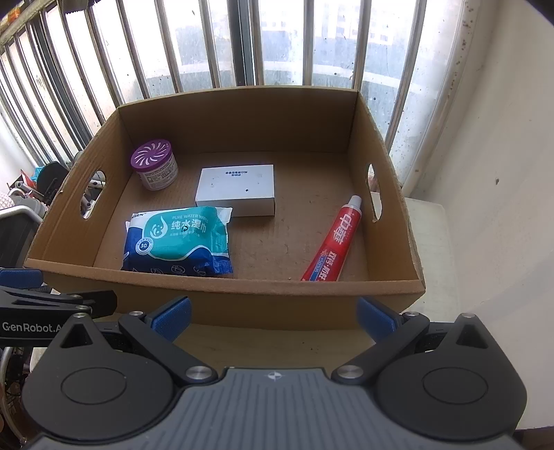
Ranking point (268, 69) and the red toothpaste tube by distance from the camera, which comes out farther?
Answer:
point (268, 69)
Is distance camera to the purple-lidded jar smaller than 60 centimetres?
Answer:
yep
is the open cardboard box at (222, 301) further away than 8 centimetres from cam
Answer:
yep
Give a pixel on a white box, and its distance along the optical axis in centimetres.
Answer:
(237, 189), 29 centimetres
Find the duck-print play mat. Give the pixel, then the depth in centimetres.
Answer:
no duck-print play mat visible
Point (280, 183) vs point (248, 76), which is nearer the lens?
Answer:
point (280, 183)
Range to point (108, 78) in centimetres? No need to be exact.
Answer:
51
